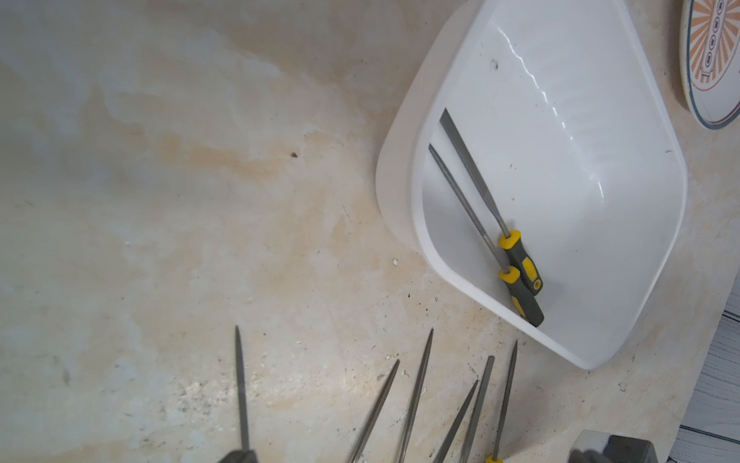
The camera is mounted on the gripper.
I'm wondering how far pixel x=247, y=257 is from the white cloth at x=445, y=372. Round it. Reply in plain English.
There isn't a white cloth in this view.
How far is pixel x=350, y=273 from me, looking through this camera? Round it. Reply in plain English.
I'd estimate 0.20 m.
Camera-to-white storage box at x=559, y=163 range? Round it. Reply in plain English.
0.25 m or so.
Checking: how far is pixel x=533, y=404 from my camera right now? Round it. Reply in plain English.
I'd say 0.31 m.
